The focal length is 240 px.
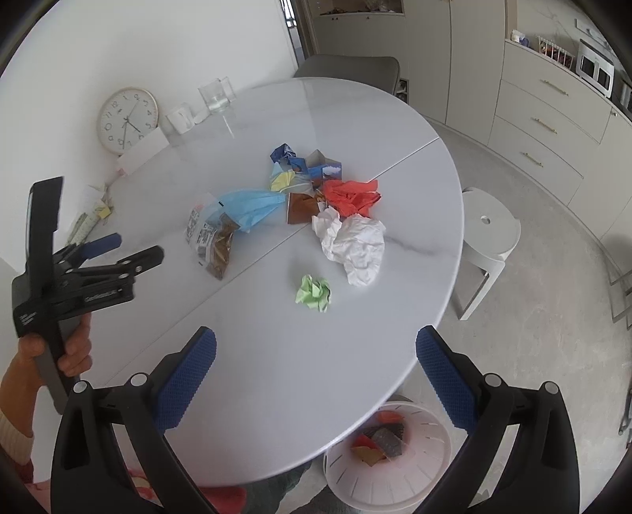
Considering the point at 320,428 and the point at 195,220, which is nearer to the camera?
the point at 320,428

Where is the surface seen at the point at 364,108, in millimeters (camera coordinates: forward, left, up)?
(516, -124, 380)

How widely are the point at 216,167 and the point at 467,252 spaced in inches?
28.81

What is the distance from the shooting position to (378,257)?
289 millimetres

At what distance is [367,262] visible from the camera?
0.933 ft

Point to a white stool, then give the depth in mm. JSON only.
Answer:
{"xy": [490, 225], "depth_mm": 637}

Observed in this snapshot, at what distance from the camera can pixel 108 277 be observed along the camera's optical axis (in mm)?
134

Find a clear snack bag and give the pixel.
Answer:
[215,241]

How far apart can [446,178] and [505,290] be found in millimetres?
950

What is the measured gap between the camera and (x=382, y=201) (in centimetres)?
34.7

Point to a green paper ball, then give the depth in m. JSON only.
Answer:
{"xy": [314, 295], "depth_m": 0.270}

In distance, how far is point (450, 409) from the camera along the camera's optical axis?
0.218ft

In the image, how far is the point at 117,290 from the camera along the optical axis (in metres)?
0.140

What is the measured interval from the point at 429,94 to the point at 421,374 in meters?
1.992

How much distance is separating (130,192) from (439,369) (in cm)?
82.1

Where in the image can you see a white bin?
(411, 486)

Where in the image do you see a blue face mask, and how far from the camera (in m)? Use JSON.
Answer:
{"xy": [253, 206], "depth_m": 0.347}

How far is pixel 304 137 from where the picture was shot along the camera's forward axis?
1.586ft

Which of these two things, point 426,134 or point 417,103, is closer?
point 426,134

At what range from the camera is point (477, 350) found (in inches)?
32.36

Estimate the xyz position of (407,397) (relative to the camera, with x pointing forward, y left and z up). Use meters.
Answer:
(0.799, -0.362, -0.537)

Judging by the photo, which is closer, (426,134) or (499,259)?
(426,134)

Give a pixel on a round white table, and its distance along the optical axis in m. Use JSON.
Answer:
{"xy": [277, 376], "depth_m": 0.249}
